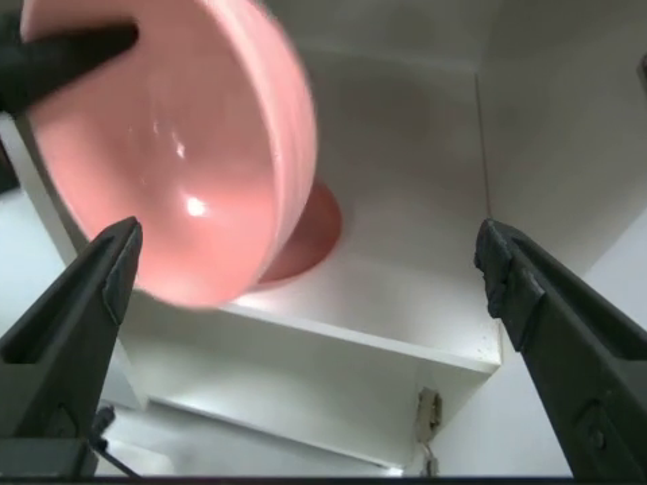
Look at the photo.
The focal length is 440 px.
Ranking the pink dish located at (317, 240) and pixel (607, 383) by distance from the camera, which comes out farther? Return JSON.

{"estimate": "pink dish located at (317, 240)"}

Give an estimate of the distance between the pink dish located at (317, 240) and the cabinet shelf located at (391, 317). Report lengths in cm. Return JSON.

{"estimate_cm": 9.2}

Depth estimate for the cabinet shelf located at (391, 317), please. Report lengths in cm. Return JSON.

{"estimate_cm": 37.1}

Could you check which is nearer to the camera, pixel (286, 151) or pixel (8, 101)? Return JSON.

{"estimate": "pixel (286, 151)"}

What depth would a depth sensor at the camera report for pixel (380, 446)? Report lengths in cm. Return JSON.

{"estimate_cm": 56.6}

